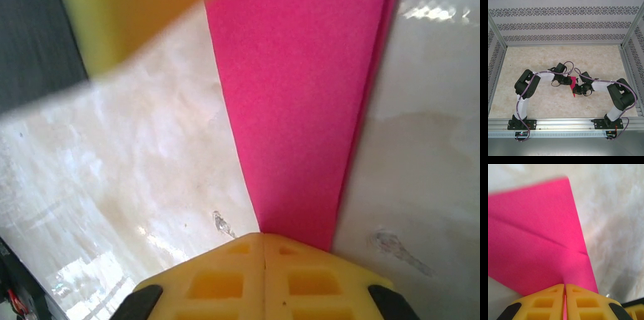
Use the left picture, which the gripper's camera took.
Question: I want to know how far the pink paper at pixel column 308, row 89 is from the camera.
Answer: about 6.7 cm

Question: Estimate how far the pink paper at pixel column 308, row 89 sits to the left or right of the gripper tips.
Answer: 0.8 cm to the right

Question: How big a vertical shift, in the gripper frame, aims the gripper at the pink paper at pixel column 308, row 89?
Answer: 5.0 cm up

